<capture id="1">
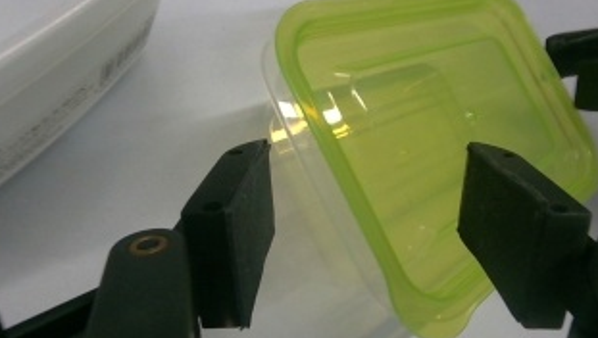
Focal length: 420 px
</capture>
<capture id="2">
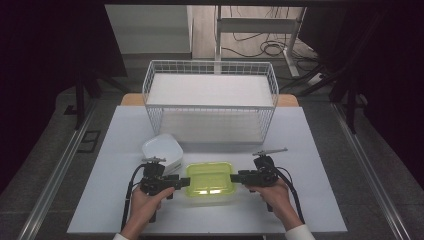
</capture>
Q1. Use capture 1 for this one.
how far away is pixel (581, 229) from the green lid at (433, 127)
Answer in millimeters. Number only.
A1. 143

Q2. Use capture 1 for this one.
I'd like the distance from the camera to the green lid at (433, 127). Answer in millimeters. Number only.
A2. 210

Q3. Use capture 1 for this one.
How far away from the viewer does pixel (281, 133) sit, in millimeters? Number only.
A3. 174

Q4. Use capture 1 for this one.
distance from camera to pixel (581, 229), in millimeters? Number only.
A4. 71

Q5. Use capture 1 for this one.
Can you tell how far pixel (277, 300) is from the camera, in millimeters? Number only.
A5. 149

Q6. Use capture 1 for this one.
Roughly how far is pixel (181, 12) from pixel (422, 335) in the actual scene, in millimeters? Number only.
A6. 148

